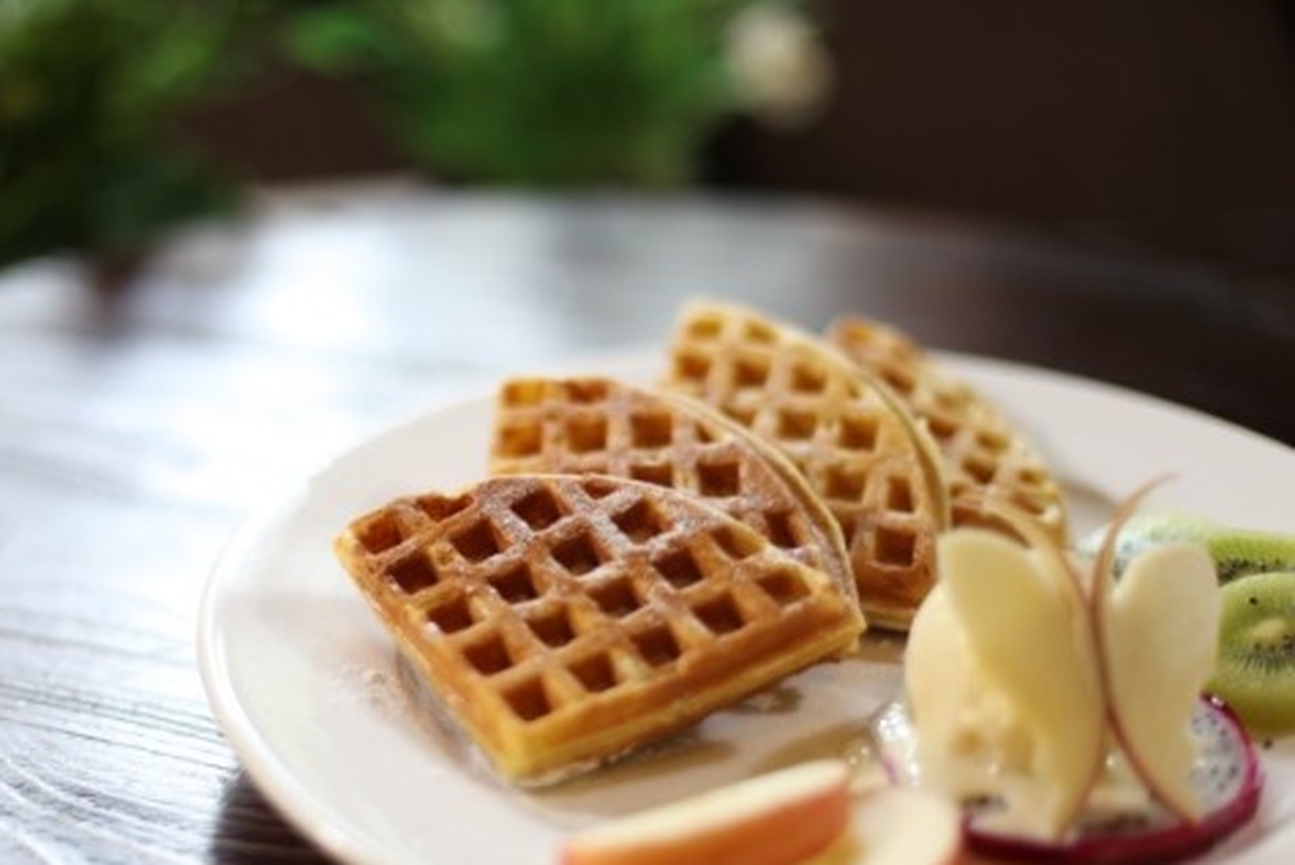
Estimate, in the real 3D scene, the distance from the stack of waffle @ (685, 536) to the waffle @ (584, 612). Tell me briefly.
Just about 0.032 m.
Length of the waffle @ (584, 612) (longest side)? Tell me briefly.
Somewhere around 0.100 m.
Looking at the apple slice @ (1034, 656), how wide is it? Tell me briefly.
Probably around 0.020 m.
